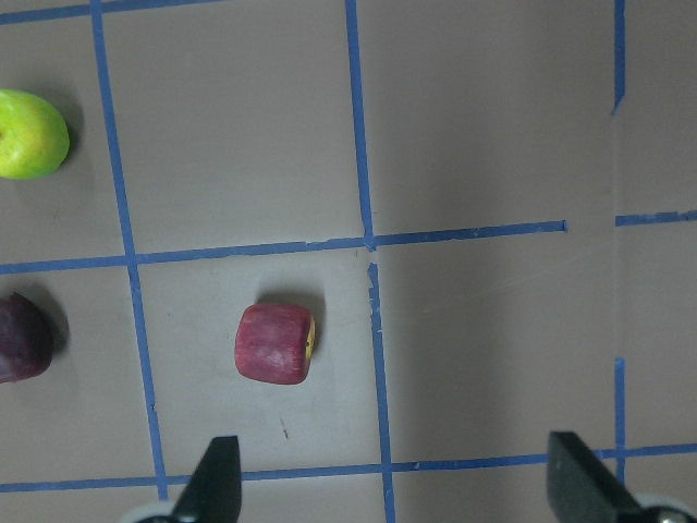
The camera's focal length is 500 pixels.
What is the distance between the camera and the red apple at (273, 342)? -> approx. 44.4 cm
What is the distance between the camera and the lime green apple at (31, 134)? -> approx. 43.5 cm
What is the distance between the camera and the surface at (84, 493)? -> approx. 54.3 cm
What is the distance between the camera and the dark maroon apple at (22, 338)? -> approx. 47.1 cm
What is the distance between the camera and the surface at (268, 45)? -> approx. 47.3 cm
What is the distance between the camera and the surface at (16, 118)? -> approx. 42.9 cm
